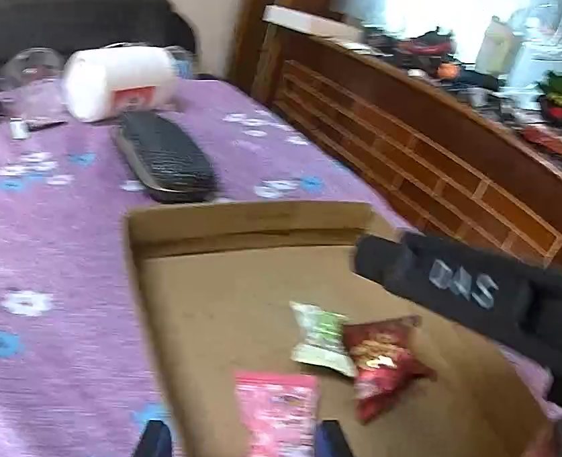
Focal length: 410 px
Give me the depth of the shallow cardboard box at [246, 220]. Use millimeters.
290 millimeters
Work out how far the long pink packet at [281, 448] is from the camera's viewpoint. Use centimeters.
15.7 centimeters
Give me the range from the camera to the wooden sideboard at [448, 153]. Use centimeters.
88.0 centimeters
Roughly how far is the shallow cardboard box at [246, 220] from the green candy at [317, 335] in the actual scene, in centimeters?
10.4 centimeters
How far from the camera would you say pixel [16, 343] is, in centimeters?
18.1 centimeters
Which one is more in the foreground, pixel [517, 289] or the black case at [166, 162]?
Pixel [517, 289]
